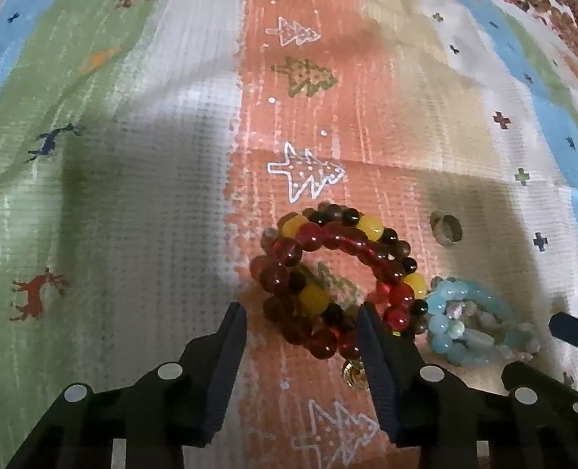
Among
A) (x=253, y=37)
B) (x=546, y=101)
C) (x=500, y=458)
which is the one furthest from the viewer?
(x=546, y=101)

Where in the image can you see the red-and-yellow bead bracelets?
(333, 275)

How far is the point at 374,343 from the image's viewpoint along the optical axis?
0.313 feet

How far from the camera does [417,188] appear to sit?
0.626ft

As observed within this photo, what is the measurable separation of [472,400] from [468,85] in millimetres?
283

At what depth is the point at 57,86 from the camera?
0.158 meters

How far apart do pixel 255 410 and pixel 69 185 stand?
5.53 inches

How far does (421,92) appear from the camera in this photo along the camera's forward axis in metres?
0.223

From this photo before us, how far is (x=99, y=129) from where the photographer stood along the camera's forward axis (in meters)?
0.145

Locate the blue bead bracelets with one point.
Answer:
(472,326)

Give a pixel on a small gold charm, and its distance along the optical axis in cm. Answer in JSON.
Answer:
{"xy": [353, 373], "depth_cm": 14.4}

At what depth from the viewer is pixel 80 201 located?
13.9cm

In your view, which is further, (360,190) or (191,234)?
(360,190)

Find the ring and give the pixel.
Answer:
[446,227]

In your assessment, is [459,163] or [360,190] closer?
[360,190]

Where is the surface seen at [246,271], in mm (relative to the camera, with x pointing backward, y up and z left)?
(-150, -17, 20)

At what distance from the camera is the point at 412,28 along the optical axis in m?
0.271

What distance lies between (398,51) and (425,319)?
21.6 cm

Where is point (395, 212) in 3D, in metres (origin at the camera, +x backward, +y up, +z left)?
(-0.181, 0.013, -0.061)

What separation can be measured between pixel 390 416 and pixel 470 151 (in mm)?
213

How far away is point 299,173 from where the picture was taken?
175 millimetres
